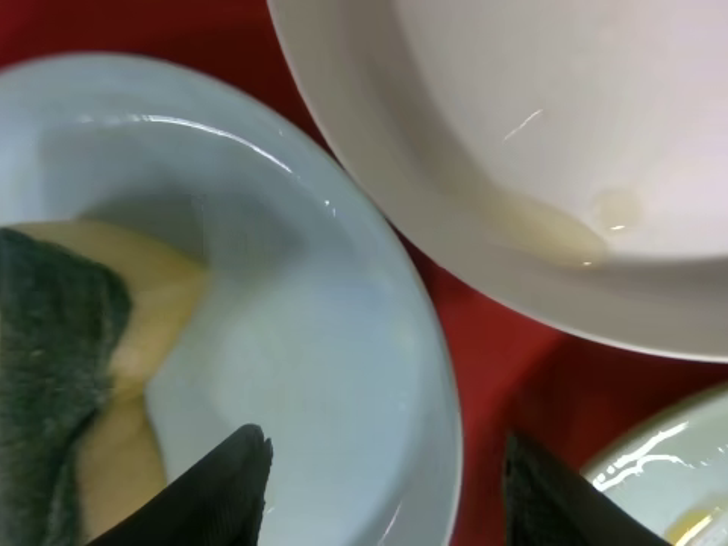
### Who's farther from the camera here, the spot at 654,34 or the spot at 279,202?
spot at 279,202

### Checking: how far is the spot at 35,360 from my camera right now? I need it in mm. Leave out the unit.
130

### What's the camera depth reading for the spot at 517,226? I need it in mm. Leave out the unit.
121

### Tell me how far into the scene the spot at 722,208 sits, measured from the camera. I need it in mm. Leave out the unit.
107

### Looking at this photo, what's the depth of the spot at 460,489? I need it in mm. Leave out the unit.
134

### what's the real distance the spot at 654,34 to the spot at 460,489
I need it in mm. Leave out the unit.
122

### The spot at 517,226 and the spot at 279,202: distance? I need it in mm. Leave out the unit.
65

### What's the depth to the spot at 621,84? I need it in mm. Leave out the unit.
109

